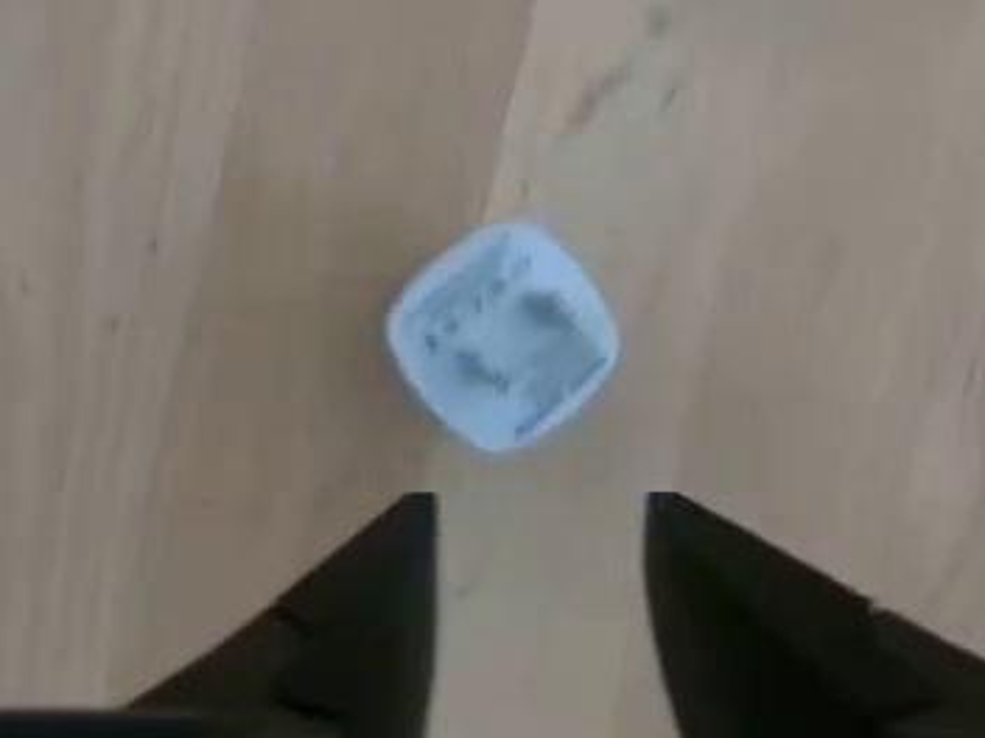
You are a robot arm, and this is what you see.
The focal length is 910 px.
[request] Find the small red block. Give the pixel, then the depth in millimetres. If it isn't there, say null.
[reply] null
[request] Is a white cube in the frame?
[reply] yes
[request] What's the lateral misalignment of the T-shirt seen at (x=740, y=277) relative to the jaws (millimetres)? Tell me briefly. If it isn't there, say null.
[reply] null
